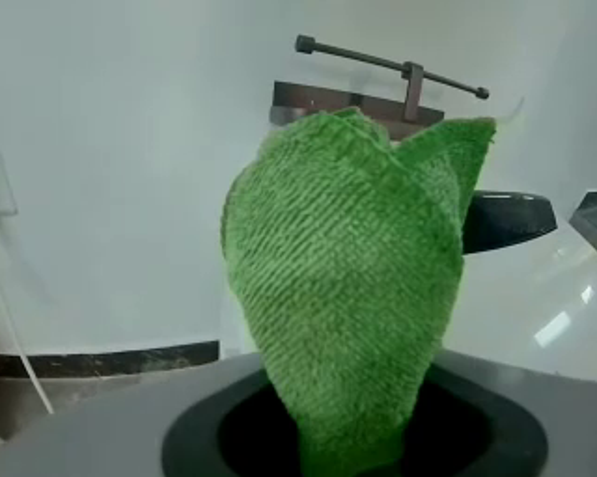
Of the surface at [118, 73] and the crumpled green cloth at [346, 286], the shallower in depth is the crumpled green cloth at [346, 286].
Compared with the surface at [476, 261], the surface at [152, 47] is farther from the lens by 6.4 cm.
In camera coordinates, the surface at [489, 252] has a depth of 19.5 cm.
